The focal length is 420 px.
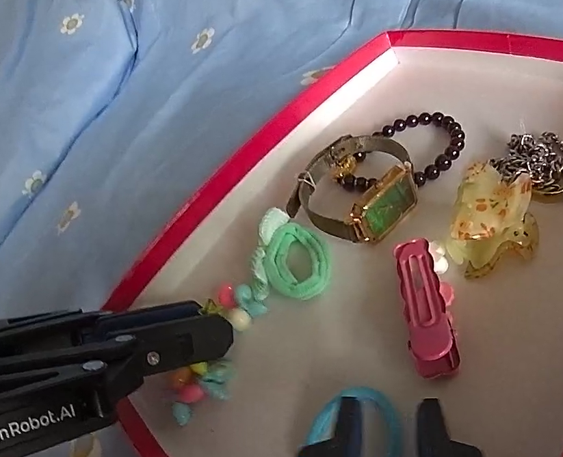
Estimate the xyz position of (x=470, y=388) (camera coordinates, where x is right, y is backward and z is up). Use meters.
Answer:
(0.060, -0.119, -0.051)

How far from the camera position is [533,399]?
4.14 inches

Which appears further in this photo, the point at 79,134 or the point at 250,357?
the point at 79,134

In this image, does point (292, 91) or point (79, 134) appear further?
point (79, 134)

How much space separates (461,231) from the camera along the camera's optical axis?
136 mm

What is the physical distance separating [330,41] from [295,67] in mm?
57

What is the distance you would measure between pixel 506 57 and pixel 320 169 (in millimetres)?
138

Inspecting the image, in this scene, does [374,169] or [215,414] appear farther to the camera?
[374,169]

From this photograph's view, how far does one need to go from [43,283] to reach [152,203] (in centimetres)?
19.4

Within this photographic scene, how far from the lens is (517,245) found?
13.8 centimetres

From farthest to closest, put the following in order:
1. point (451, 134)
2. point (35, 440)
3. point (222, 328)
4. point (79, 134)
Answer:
point (79, 134) → point (451, 134) → point (222, 328) → point (35, 440)

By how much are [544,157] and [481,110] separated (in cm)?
6.0

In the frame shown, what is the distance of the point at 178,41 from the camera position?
2.057ft

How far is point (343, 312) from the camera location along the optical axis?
165 mm

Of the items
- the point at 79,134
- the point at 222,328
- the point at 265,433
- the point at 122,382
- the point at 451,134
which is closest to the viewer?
the point at 122,382

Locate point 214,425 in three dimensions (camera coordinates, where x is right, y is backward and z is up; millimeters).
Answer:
(-31, -159, -79)

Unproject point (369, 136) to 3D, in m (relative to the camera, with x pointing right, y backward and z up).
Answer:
(0.044, -0.215, 0.049)

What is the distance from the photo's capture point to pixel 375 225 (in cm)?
17.8

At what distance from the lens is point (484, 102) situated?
0.699 ft

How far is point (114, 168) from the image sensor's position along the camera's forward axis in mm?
452

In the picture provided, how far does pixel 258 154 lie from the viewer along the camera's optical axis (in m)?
0.250

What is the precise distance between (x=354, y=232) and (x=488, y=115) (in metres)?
0.105

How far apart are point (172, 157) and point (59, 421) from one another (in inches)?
10.21
